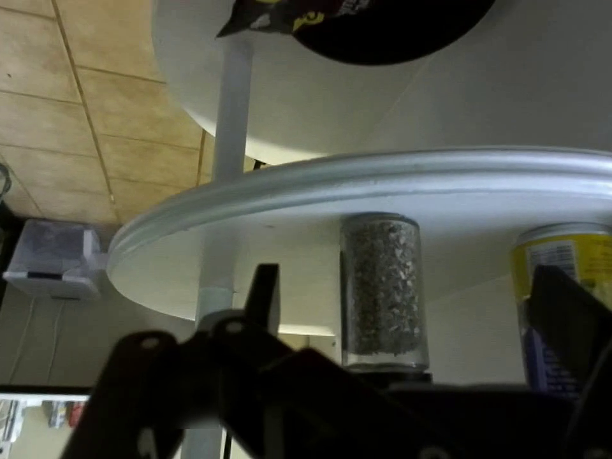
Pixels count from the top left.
- Find the bottle. Give the pixel, then the depth in centimeters. (Use "n/a" if it's out of view.)
= (384, 294), 22.7 cm
- Which has the larger depth value, pixel (162, 320) or pixel (419, 303)?
= pixel (162, 320)
- Which is the more distant of pixel (165, 124) and pixel (66, 414)?
= pixel (66, 414)
- Judging from the image, how far is the yellow can at (602, 261) from pixel (220, 331)? I need it in centimeters. Digits only. (Use "n/a" if it's out of view.)
= 21.4
